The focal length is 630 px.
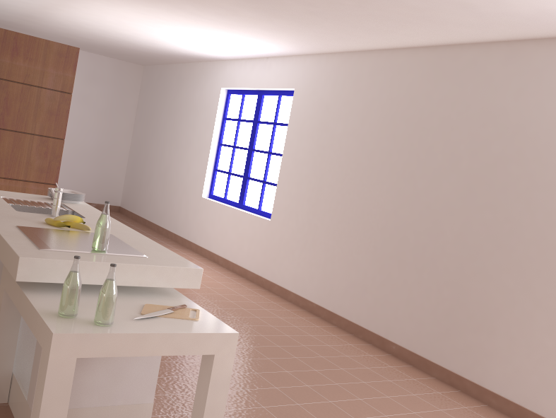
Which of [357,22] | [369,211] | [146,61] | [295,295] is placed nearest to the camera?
[357,22]

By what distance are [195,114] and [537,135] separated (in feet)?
17.7

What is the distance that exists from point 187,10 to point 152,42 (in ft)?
7.80

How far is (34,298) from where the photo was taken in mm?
2547

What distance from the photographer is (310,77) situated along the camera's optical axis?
6425 millimetres

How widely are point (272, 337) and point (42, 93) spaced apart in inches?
110

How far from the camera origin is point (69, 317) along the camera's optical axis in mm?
2366

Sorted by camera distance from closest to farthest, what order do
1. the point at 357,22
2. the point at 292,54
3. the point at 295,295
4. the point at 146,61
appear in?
the point at 357,22, the point at 295,295, the point at 292,54, the point at 146,61

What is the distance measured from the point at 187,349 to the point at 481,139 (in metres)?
2.95

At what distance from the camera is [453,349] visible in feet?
14.9

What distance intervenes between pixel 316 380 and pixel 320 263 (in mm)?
1946

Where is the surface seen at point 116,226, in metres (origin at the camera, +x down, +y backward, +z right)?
(0.11, -3.78, -0.97)

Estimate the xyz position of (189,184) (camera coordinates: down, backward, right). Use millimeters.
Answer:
(-336, -8535, -1198)

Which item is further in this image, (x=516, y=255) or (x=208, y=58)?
(x=208, y=58)

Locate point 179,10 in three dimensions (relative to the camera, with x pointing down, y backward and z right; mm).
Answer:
(-1745, -5505, -869)

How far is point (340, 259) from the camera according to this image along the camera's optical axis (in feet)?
18.7

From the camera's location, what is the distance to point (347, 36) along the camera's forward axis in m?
5.26

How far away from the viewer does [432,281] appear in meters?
4.76

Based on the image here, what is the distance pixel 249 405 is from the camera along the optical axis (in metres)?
3.50

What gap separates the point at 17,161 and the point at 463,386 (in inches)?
156

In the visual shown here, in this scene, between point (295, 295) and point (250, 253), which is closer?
point (295, 295)

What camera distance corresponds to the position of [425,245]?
4861mm

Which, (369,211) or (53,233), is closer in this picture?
(53,233)
